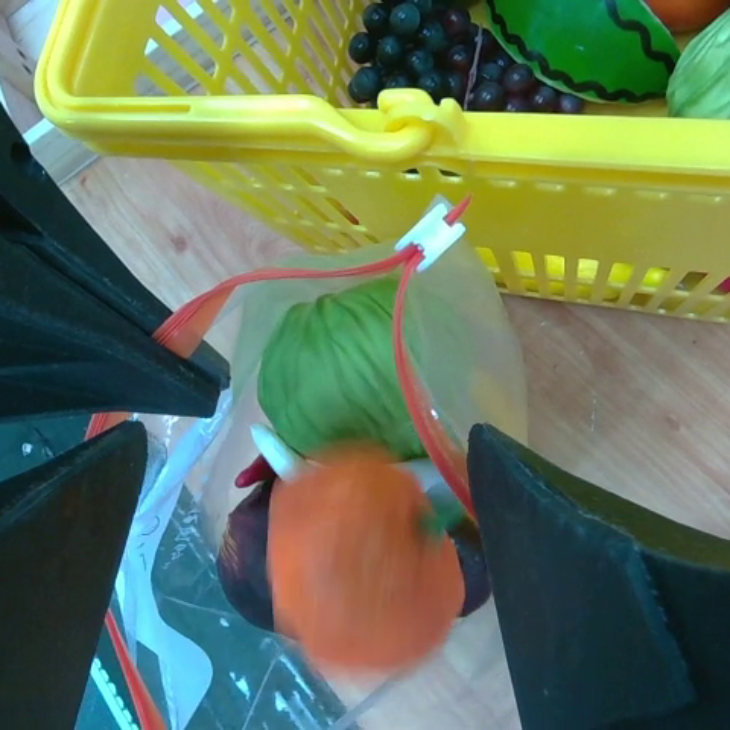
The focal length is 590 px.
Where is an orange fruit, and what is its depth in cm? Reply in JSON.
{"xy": [356, 563], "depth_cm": 19.2}
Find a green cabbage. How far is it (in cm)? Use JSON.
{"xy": [327, 373], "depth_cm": 23.4}
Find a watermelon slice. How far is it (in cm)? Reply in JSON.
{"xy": [578, 38], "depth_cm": 34.4}
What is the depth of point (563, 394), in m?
0.361
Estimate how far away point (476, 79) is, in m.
0.368
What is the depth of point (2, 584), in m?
0.085
